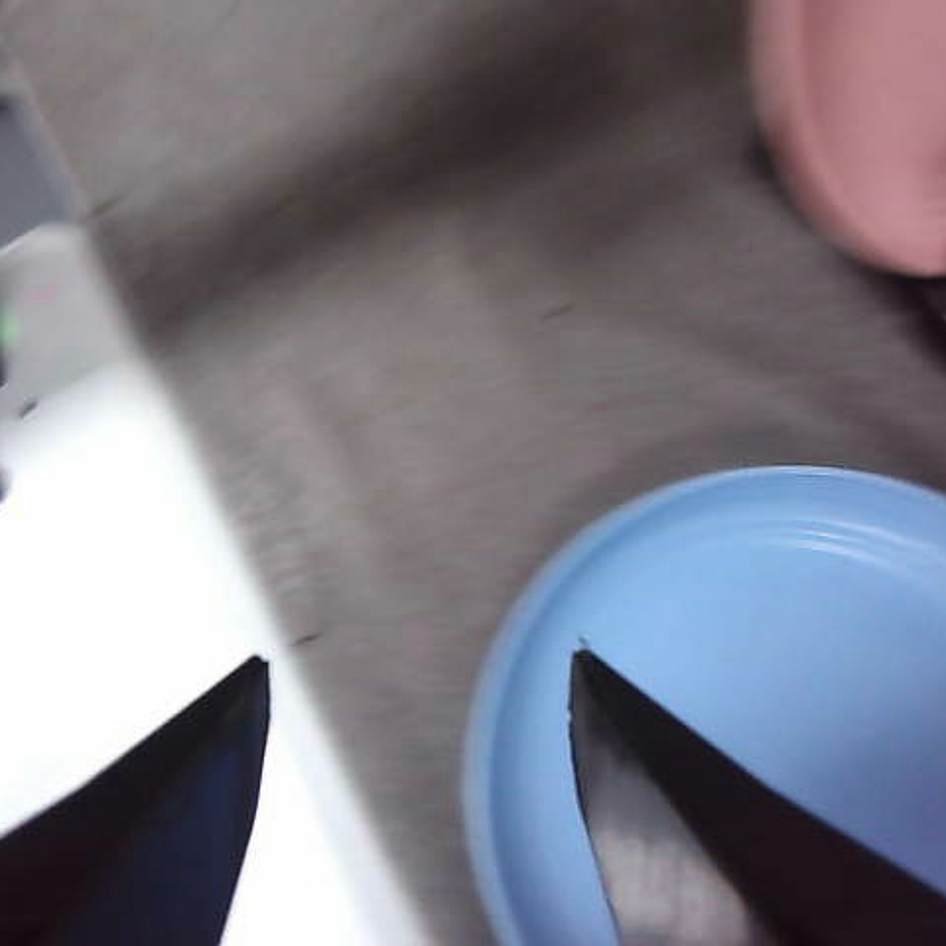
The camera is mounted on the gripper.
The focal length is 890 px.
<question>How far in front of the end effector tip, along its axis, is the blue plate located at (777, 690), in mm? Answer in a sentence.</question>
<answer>Ignoring sideways offset, the blue plate located at (777, 690) is ahead of the fingertips along the gripper's pointing direction by 138 millimeters.</answer>
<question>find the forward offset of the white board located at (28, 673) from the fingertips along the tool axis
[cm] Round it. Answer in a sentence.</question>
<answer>Only counting the approach direction, the white board located at (28, 673) is forward of the fingertip plane by 18 centimeters.</answer>
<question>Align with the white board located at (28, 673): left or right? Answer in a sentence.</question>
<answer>To grasp the white board located at (28, 673), the jaws have to slide left.</answer>
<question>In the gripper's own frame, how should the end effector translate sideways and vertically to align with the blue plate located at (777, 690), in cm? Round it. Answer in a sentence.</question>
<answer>In the gripper's frame, pointing the fingers straight at the blue plate located at (777, 690) calls for a shift of 12 centimeters right and 10 centimeters down.</answer>
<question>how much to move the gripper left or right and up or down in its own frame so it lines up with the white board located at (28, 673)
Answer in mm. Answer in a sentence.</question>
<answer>In the end effector's frame, pointing the fingers straight at the white board located at (28, 673) calls for a shift of 146 millimeters left and 120 millimeters down.</answer>
